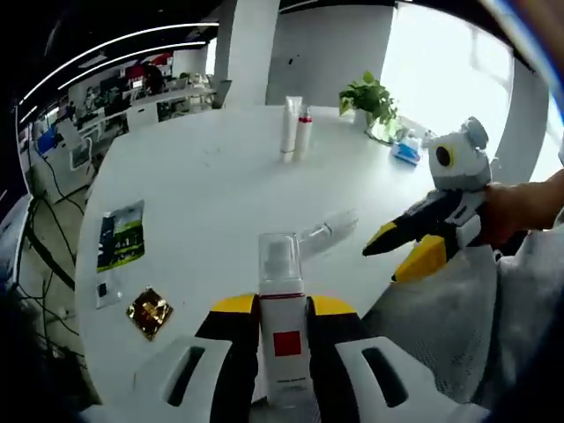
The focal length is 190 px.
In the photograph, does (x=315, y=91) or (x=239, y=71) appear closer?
(x=239, y=71)

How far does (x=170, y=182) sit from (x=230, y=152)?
210 mm

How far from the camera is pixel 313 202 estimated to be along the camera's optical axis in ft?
1.30

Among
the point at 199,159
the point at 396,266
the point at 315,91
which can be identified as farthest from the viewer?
the point at 315,91

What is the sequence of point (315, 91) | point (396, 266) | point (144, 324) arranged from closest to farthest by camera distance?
1. point (144, 324)
2. point (396, 266)
3. point (315, 91)

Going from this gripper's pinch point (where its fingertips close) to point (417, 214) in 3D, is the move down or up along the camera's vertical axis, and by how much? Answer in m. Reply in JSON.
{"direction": "up", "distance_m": 0.047}

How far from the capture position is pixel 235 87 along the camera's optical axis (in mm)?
2301

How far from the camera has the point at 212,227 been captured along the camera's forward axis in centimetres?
30.8

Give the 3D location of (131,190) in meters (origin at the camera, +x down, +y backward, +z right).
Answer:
(-0.051, -0.348, -0.383)

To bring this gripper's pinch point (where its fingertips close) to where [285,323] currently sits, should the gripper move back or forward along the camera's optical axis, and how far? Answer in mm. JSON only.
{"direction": "back", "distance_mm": 35}

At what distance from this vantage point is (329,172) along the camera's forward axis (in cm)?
50.7

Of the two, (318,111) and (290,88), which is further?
(290,88)

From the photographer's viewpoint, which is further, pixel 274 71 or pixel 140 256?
pixel 274 71

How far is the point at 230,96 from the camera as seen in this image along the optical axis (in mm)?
2355

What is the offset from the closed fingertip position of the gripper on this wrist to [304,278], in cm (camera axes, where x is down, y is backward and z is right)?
(4.7, -13.7, 3.0)

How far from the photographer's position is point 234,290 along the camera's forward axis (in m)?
0.23

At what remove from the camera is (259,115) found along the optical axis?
2.963ft

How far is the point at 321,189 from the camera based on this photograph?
1.429ft

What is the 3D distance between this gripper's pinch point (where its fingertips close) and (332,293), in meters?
0.16

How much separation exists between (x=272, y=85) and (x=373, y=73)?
2.00 meters

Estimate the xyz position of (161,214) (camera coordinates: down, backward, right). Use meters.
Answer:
(0.006, -0.311, -0.244)

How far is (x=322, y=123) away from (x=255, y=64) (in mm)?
2273

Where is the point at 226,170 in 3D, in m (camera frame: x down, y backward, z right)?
(-0.103, -0.449, -0.148)

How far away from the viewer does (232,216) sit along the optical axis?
33.5 centimetres

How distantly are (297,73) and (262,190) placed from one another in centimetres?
318.3

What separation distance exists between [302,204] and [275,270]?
0.952 feet

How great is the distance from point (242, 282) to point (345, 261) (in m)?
0.17
